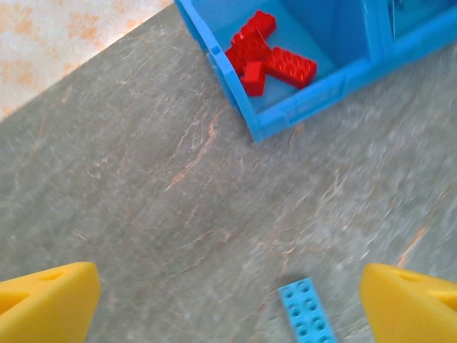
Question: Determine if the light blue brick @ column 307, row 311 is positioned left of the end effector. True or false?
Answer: false

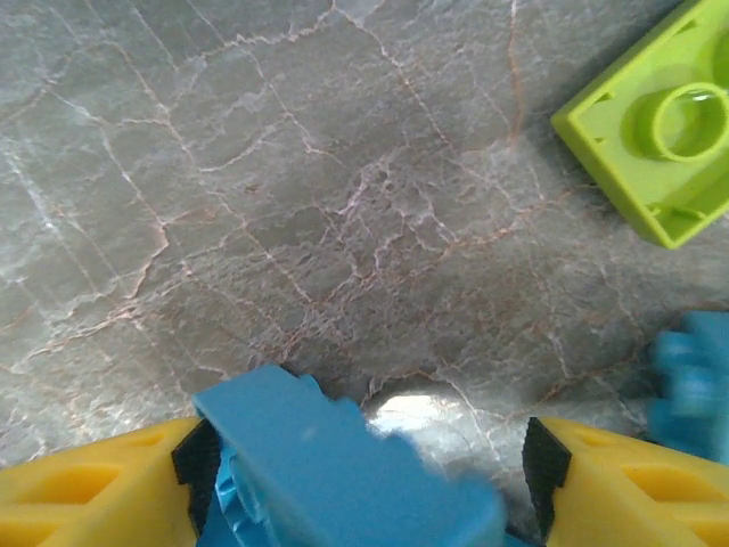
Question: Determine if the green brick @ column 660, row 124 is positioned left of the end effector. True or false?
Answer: false

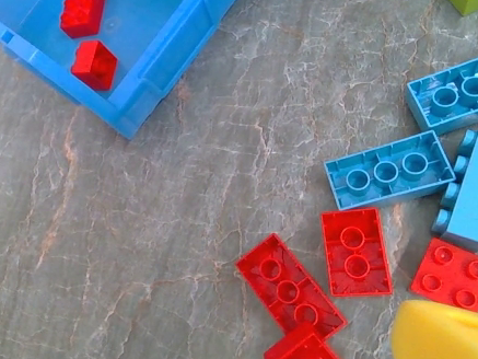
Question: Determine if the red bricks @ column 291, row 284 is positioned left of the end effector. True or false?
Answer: false

